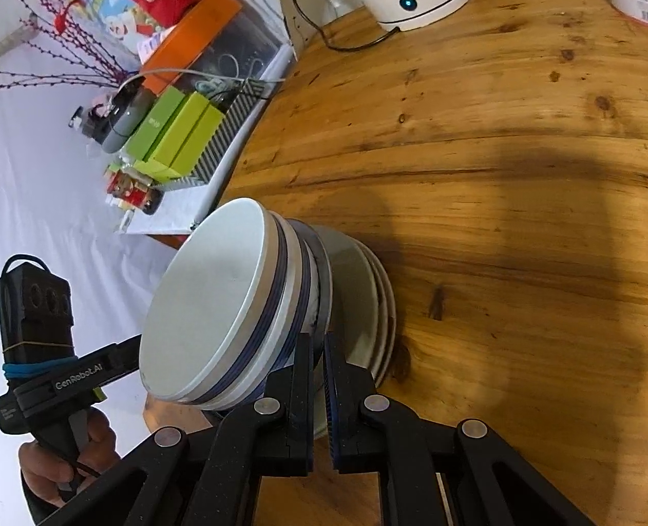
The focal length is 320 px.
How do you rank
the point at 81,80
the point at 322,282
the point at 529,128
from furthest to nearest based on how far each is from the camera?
the point at 81,80 → the point at 529,128 → the point at 322,282

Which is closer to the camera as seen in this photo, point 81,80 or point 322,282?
point 322,282

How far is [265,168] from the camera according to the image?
14.63 inches

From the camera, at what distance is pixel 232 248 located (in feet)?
0.519

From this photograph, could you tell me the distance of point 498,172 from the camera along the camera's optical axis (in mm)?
174

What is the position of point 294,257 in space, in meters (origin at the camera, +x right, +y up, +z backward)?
(-0.013, 0.002, -0.135)

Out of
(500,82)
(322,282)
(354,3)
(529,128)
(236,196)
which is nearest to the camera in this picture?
(322,282)

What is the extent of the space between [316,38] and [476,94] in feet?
1.384

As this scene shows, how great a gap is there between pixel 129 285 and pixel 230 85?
84.4cm

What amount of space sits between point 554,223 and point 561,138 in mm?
63

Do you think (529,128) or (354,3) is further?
(354,3)

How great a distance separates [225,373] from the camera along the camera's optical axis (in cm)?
11.2

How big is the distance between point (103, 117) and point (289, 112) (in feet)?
1.318

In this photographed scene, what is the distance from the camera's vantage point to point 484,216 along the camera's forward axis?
6.75 inches

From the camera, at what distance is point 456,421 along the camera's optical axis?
0.138 meters

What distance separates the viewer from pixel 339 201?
261 millimetres

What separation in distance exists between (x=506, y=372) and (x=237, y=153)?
20.07 inches

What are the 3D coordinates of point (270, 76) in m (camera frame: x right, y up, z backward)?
(-0.104, 0.373, -0.547)

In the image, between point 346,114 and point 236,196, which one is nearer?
point 346,114

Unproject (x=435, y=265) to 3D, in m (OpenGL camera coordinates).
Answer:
(0.067, -0.002, -0.182)

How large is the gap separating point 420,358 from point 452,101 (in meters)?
0.199

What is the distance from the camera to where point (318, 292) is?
5.51 inches

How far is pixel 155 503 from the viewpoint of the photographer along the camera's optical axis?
4.2 cm
